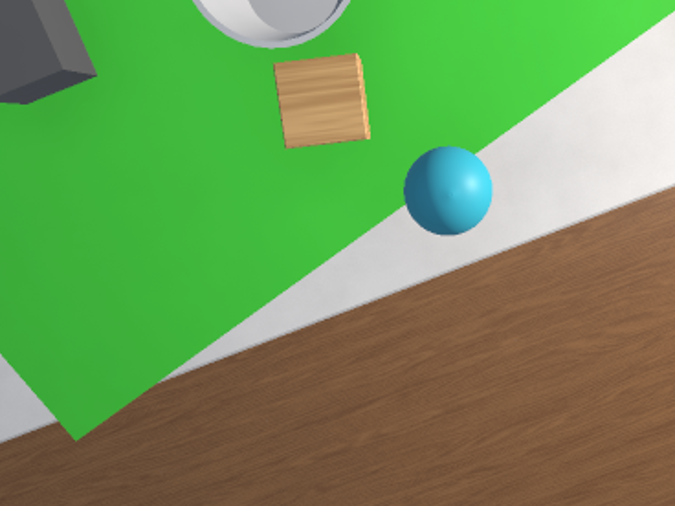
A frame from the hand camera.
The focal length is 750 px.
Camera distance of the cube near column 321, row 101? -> 15.5 in
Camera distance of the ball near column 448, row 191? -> 15.4 in
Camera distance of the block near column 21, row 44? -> 15.8 in
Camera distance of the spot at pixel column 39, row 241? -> 18.3 in
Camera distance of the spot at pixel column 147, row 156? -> 17.8 in
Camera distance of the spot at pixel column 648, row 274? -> 52.6 in
